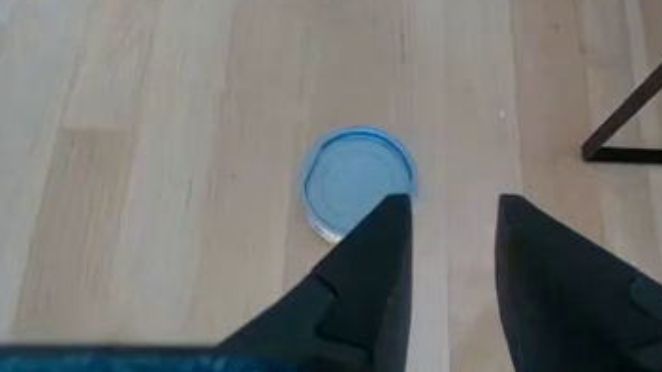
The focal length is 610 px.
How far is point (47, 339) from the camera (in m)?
0.318
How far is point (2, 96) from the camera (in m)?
0.369
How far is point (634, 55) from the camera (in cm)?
41.3
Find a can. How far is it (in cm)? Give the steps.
Pixel: (356, 177)
Edge pixels: (303, 206), (404, 146)
Size in pixels = sqrt((404 - 303)^2 + (206 - 146)^2) = 117 px
Actual size ≈ 6.5 cm
Depth = focal length * actual size / size in pixels = 610 * 6.5 / 117 = 33.9 cm
